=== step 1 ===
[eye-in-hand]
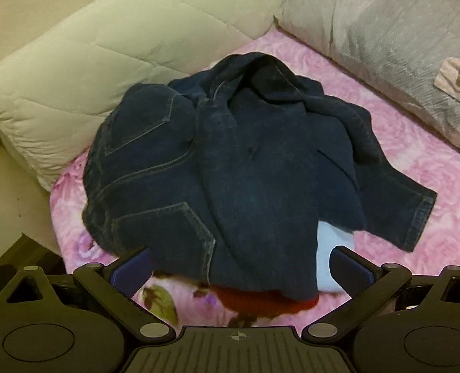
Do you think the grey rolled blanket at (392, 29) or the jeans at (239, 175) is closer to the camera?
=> The jeans
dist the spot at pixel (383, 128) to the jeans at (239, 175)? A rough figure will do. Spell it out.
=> Thirty-six centimetres
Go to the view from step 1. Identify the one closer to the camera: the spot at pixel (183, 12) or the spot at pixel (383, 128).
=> The spot at pixel (383, 128)
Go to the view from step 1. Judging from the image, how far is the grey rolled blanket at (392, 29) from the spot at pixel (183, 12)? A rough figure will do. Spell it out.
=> Forty-nine centimetres
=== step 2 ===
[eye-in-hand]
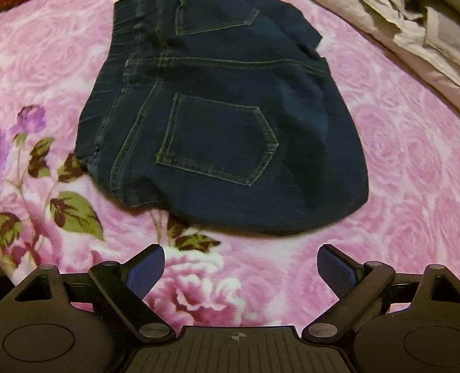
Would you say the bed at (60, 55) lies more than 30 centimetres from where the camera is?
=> Yes
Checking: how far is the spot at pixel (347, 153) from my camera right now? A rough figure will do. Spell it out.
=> Thirty-four centimetres
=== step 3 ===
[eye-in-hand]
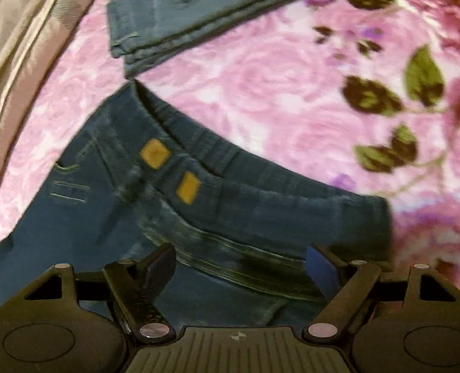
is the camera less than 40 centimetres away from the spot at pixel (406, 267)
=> Yes
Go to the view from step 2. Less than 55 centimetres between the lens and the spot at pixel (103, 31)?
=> Yes
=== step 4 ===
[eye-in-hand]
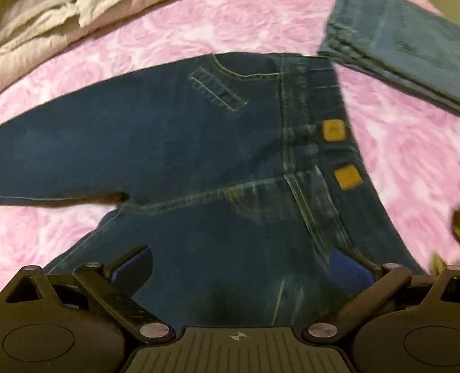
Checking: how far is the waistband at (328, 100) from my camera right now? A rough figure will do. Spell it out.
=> Thirty-two centimetres
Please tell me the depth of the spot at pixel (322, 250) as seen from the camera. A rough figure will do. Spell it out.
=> Twenty-seven centimetres
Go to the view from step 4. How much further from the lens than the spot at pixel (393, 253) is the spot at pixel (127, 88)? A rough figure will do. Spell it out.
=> Fourteen centimetres
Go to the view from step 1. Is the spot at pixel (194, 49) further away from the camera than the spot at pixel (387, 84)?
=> Yes
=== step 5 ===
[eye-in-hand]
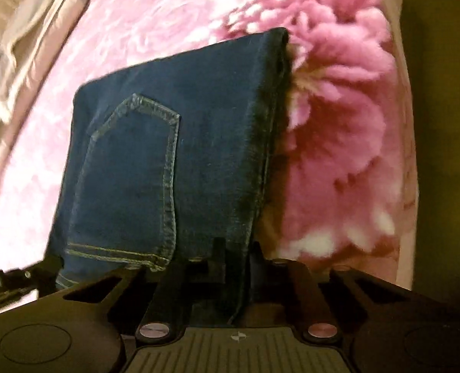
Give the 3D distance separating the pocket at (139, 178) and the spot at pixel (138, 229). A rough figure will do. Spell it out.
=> Four centimetres
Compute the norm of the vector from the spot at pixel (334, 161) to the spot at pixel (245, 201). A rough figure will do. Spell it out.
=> Six centimetres
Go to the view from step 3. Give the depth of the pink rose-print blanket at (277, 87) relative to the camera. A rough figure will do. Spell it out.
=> Twenty-eight centimetres
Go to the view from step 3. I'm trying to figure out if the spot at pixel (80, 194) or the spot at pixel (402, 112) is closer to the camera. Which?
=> The spot at pixel (402, 112)
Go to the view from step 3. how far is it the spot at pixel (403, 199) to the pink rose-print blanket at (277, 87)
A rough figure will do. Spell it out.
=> Seventeen centimetres
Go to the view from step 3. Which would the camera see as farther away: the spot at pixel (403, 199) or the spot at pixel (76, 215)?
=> The spot at pixel (76, 215)
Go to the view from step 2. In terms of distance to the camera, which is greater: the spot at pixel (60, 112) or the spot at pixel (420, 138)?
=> The spot at pixel (420, 138)
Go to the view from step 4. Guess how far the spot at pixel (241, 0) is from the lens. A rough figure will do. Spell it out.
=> Forty-seven centimetres
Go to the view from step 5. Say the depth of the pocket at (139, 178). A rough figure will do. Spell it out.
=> Twenty centimetres
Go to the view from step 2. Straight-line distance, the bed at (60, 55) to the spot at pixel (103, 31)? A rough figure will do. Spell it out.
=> Eight centimetres
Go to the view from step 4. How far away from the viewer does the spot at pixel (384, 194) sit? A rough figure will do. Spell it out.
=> Twenty-nine centimetres
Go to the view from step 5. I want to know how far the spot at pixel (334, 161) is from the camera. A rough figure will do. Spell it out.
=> Sixteen centimetres
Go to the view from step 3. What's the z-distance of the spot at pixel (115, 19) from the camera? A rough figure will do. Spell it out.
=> Thirty-six centimetres
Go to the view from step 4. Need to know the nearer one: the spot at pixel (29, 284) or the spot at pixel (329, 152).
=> The spot at pixel (29, 284)
